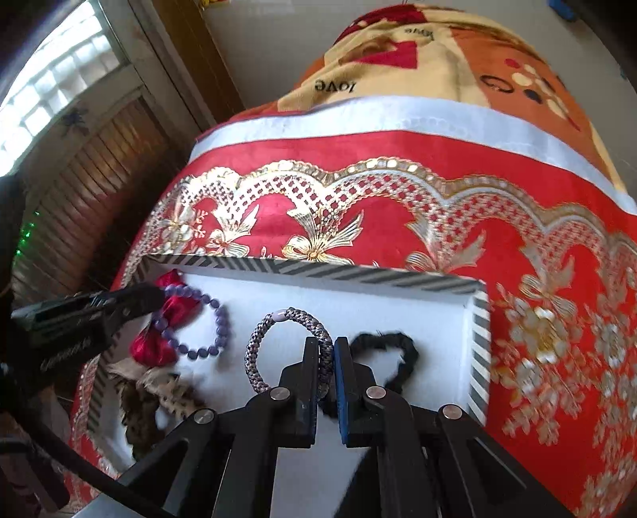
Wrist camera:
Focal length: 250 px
Q1. What's the length of the vector from the surface at [439, 163] to the surface at [198, 228]? [inches]
A1. 10.8

Q2. What is the direct line distance between the red bow clip at [159, 343] and the surface at [345, 453]? [inches]
A2. 7.3

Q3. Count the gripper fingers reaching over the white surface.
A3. two

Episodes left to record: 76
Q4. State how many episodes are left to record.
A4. 76 episodes

Q5. In this picture, how far from the camera is the surface at [439, 163]? [inches]
A5. 7.1

Q6. What's the camera's distance to the red bow clip at [159, 343]? [inches]
A6. 7.5

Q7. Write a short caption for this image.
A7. Gripper above a box of accessories

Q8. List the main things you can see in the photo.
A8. box, bracelets, hair accessories, gripper, patterned cloth

